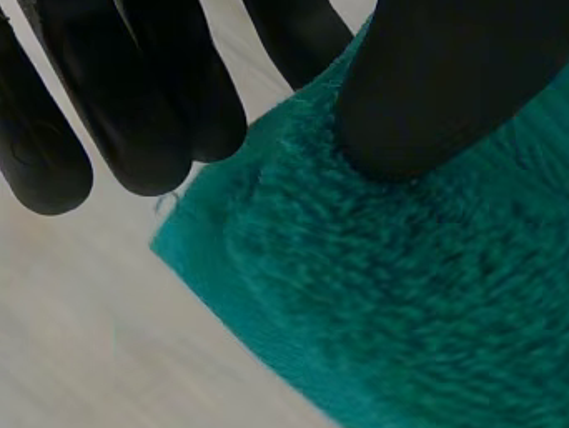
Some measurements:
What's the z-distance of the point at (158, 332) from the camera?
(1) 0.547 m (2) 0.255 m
1
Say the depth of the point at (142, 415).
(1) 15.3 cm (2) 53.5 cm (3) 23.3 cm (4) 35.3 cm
2
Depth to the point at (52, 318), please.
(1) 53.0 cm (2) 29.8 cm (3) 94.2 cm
1
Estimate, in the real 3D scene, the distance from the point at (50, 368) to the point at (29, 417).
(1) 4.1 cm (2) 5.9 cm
1
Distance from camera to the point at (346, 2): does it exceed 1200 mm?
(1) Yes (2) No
2
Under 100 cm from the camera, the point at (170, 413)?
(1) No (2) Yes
2
